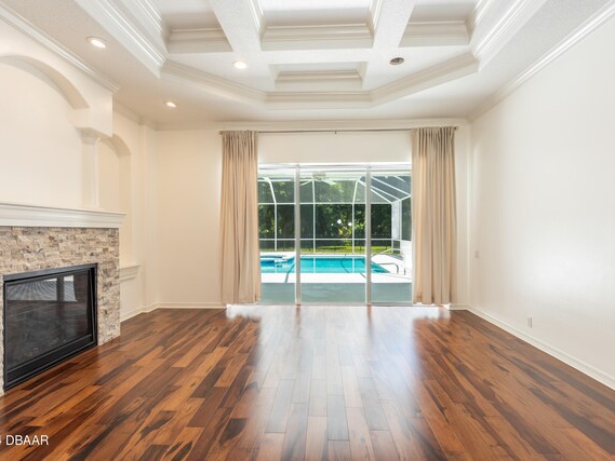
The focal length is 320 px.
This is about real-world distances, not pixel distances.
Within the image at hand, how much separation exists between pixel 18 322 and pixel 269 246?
3097 millimetres

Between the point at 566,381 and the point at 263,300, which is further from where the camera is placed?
the point at 263,300

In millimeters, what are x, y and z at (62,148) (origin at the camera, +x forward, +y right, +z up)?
(3102, -2348, 785)

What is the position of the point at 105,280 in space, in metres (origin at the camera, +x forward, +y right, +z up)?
(3.51, -2.19, -0.54)

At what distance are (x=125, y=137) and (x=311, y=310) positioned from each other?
3485 mm

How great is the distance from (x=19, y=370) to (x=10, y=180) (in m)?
1.50

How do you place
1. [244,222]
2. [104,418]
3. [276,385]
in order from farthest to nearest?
[244,222] → [276,385] → [104,418]

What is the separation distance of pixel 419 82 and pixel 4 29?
3844mm

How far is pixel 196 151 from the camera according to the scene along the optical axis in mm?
4927

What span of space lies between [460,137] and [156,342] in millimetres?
4882

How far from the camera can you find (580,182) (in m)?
2.73

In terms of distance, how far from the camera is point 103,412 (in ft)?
6.95

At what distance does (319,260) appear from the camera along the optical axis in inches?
207

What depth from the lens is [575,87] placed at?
277 cm

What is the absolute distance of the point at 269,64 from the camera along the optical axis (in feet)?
11.6

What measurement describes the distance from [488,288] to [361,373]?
100 inches

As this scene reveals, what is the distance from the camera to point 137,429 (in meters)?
1.95

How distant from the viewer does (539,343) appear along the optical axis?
10.6 feet

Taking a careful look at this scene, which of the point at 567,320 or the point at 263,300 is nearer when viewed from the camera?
the point at 567,320

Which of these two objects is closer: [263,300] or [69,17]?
[69,17]

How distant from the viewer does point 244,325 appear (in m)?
4.04

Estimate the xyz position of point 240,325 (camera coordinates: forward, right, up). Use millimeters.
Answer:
(4047, -839, -1192)

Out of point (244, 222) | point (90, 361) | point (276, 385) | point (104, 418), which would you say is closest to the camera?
point (104, 418)
